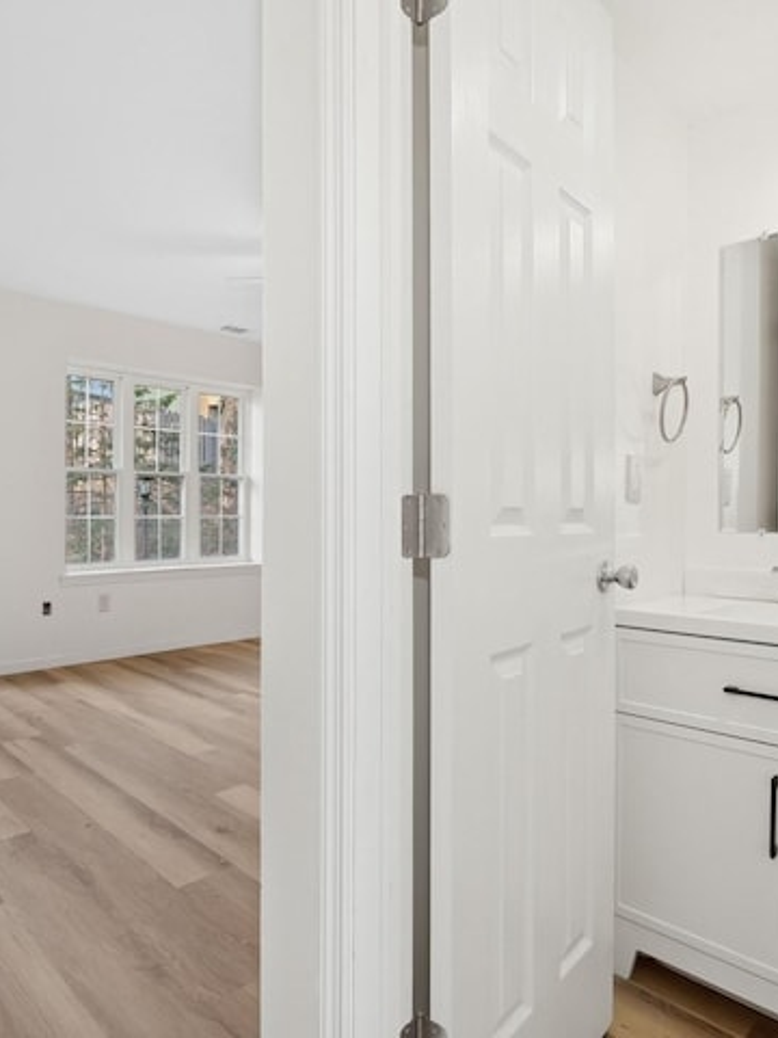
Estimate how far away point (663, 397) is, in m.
1.948
